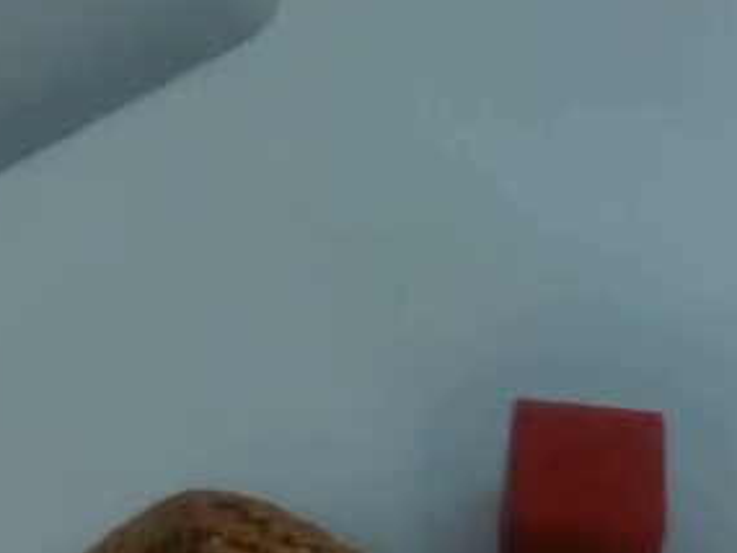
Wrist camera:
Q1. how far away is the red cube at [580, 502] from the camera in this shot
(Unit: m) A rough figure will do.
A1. 0.50

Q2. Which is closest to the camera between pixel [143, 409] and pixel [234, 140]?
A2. pixel [143, 409]

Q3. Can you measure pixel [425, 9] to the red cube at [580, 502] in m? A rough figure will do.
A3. 0.35

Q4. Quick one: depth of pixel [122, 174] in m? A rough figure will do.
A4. 0.68

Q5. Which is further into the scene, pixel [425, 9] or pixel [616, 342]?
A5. pixel [425, 9]

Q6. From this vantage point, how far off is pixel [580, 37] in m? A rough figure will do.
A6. 0.76

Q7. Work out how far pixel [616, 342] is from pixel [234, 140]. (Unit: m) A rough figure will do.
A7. 0.20

